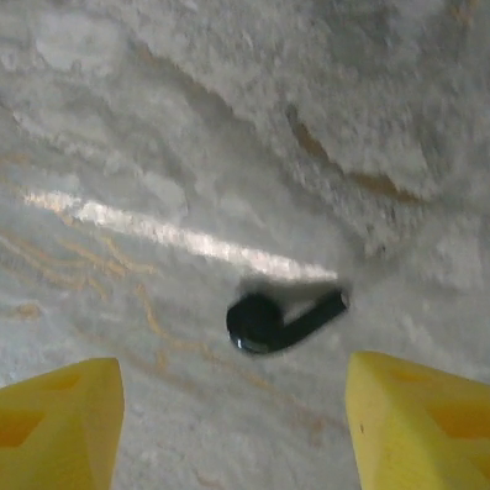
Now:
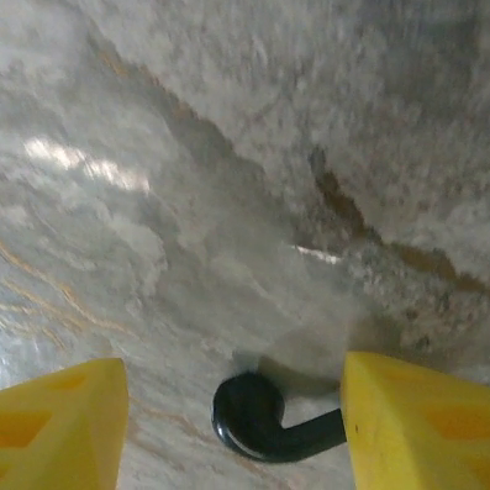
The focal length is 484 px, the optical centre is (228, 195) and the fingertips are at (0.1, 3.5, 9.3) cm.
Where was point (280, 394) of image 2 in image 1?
[278, 306]
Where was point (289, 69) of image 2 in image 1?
[268, 51]
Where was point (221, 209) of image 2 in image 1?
[226, 159]
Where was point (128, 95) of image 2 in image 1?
[157, 80]
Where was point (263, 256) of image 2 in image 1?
[258, 193]
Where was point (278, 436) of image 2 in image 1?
[279, 332]
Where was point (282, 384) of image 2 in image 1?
[278, 298]
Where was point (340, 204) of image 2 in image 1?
[310, 145]
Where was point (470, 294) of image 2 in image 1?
[409, 205]
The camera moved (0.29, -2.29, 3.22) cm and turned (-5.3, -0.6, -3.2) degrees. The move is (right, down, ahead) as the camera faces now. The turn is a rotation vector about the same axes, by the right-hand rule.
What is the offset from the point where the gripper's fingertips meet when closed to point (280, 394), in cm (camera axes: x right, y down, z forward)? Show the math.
In image 1: (278, 306)
Lens distortion: small
With the camera's turn undone = (278, 306) rotated by (5.3, 0.6, 3.2) degrees = (277, 263)
Disparity in y = 263 - 394 = -131 px
Pixels from centre = 263 - 195 = 68 px
Depth = (focal length * move down - pixels from centre * move ahead) / disparity = (484 * (-2.29) - 68 * 3.22) / (-131) = (-1108.36 - 218.96) / (-131) = -1327.32 / (-131) = 10.1 cm
Right of the camera = (x - centre x) * depth / focal length = (280 - 228) * 10.1 / 484 = 1.1 cm
Down from the camera = (y - centre y) * depth / focal length = (394 - 195) * 10.1 / 484 = 4.2 cm
From the fingertips = (right, down, depth) - fingertips = (1.1, 4.2, 10.1) - (0.1, 3.5, 9.3) = (1.0, 0.7, 0.8) cm
Is that point where the fingertips would close? maybe
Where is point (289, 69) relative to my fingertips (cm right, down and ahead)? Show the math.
In image 1: (268, 51)
Lens distortion: small
With the camera's turn undone = (268, 51) rotated by (5.3, 0.6, 3.2) degrees = (284, 3)
Disparity in y = 3 - 69 = -66 px
Pixels from centre = 3 - 195 = -192 px
Depth = (focal length * move down - pixels from centre * move ahead) / disparity = (484 * (-2.29) - (-192) * 3.22) / (-66) = (-1108.36 - (-618.24)) / (-66) = -490.12 / (-66) = 7.4 cm
Right of the camera = (x - centre x) * depth / focal length = (289 - 228) * 7.4 / 484 = 0.9 cm
Down from the camera = (y - centre y) * depth / focal length = (69 - 195) * 7.4 / 484 = -1.9 cm
From the fingertips = (right, down, depth) - fingertips = (0.9, -1.9, 7.4) - (0.1, 3.5, 9.3) = (0.8, -5.4, -1.9) cm
Is that point where the fingertips would close? no
